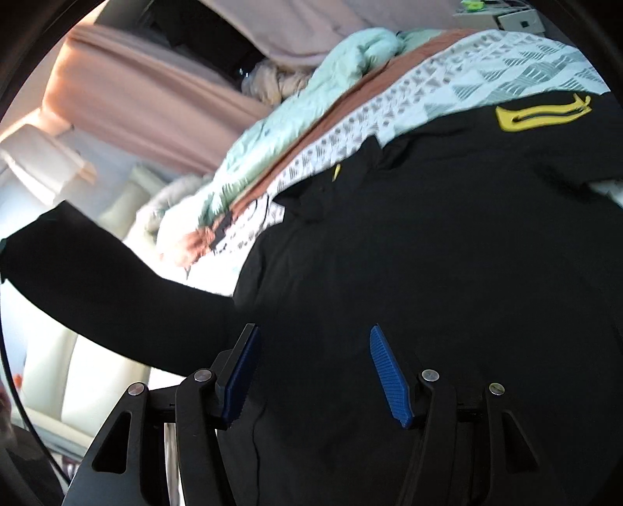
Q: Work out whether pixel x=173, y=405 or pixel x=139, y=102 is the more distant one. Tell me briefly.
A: Farther: pixel x=139, y=102
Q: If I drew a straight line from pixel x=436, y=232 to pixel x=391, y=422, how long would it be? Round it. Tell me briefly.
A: Best guess: 7 inches.
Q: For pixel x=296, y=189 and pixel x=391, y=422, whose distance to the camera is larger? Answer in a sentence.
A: The more distant is pixel x=296, y=189.
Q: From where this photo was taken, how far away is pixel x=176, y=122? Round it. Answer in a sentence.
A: It's roughly 43 inches from the lens.
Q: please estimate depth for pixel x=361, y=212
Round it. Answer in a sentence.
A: The depth is 13 inches.
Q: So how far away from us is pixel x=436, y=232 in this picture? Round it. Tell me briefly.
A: 9 inches, roughly.
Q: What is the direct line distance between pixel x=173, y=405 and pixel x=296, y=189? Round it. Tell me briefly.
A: Somewhere around 18 inches.
